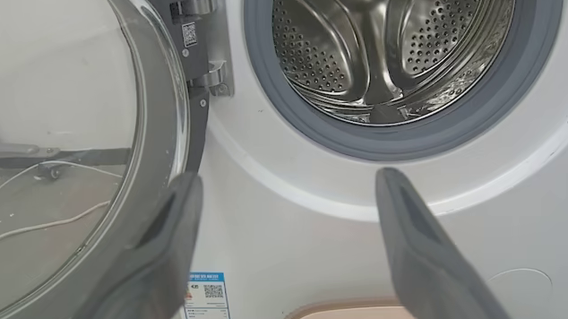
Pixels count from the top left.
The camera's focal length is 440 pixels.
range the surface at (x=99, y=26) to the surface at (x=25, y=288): 20.8 centimetres
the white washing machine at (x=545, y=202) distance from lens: 54.6 centimetres
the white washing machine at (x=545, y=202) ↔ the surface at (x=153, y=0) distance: 51.5 centimetres
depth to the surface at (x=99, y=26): 32.0 centimetres
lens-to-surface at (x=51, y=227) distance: 35.3 centimetres
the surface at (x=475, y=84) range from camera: 53.2 centimetres
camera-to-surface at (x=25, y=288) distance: 34.6 centimetres
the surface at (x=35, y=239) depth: 34.7 centimetres
